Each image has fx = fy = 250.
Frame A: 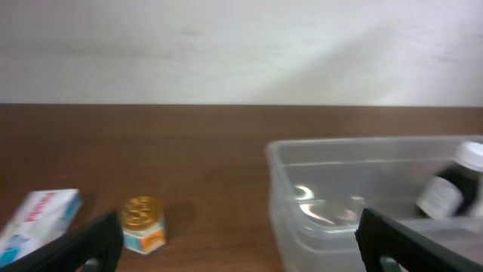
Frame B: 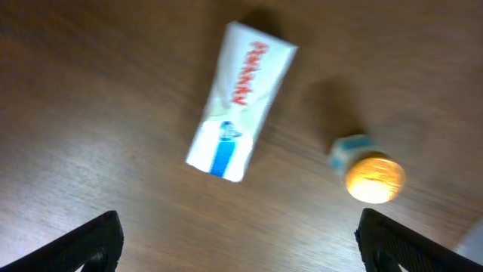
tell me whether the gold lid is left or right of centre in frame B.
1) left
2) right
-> 2)
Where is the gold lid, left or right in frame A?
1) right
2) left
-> 2)
